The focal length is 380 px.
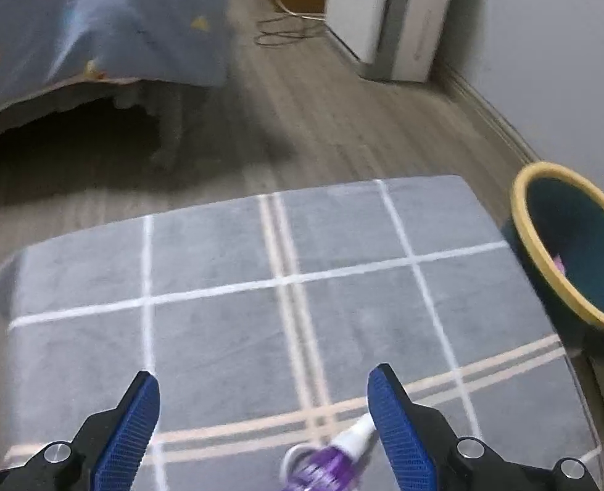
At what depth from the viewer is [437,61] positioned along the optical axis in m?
1.085

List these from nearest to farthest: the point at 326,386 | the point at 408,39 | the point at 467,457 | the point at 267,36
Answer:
the point at 467,457 < the point at 326,386 < the point at 408,39 < the point at 267,36

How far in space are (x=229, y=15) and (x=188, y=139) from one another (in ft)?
2.982

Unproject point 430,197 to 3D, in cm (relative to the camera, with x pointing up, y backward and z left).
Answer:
(5.6, -41.3, -14.7)

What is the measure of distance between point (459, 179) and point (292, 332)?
0.291m

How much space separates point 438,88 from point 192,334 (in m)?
1.131

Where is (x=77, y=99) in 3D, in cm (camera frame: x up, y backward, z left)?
(29.6, -60.6, 42.6)

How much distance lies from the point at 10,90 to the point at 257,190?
1.731 ft

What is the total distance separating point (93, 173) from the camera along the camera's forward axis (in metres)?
0.709

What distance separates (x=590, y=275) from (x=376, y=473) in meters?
0.494

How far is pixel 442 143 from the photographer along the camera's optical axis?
2.949ft

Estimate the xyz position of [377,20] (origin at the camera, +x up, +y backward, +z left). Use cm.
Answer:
(63.1, -91.3, -22.1)

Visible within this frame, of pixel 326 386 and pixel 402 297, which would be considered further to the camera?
pixel 402 297

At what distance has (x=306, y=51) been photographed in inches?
45.26

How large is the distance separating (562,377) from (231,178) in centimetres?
64.2

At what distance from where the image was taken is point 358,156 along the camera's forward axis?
0.814 metres

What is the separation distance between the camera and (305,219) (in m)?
0.375

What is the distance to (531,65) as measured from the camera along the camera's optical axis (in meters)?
0.743

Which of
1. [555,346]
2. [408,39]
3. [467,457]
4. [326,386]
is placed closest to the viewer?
[467,457]

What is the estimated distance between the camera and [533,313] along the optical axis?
33.2 centimetres

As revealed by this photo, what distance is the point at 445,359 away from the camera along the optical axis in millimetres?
299

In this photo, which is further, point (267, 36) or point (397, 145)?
point (267, 36)

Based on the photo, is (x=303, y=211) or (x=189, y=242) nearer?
(x=189, y=242)
